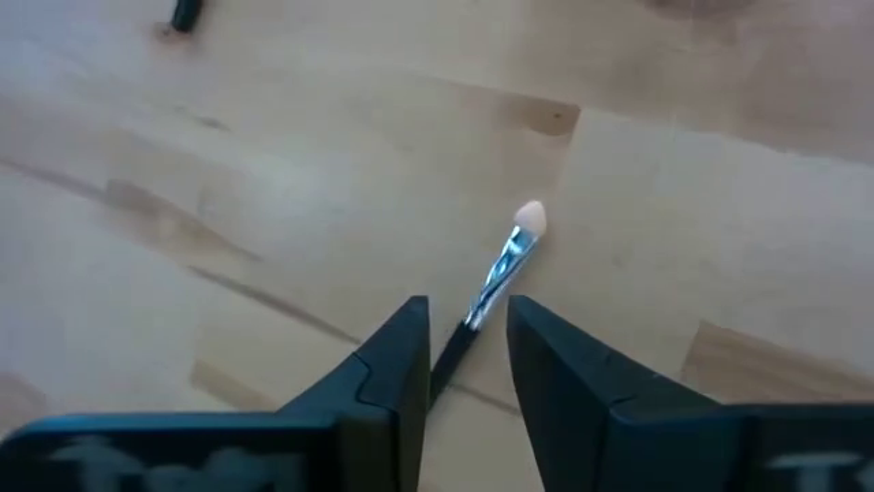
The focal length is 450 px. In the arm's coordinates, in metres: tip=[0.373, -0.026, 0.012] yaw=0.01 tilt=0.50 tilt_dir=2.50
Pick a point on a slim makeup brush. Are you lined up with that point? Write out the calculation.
Slim makeup brush: at (529, 217)
Going straight down, the gripper lands at: (500, 303)
Offset right in the picture ≈ 0.007 m
Offset up in the picture ≈ 0.025 m
Picture right, in the arm's axes = (cos(yaw), sin(yaw)) = (cos(0.01), sin(0.01)) = (1.000, 0.010)
Picture up, in the arm's axes = (-sin(yaw), cos(yaw)) = (-0.010, 1.000)
Move = offset right * picture right + offset up * picture up = 0.007 * (1.000, 0.010) + 0.025 * (-0.010, 1.000) = (0.007, 0.025) m
New position = tip + move = (0.373, -0.026) + (0.007, 0.025) = (0.380, -0.001) m
Length of the move = sqrt(0.007^2 + 0.025^2) = 0.026 m
Lined up (within 0.02 m)? 0.026 >= 0.02, so no
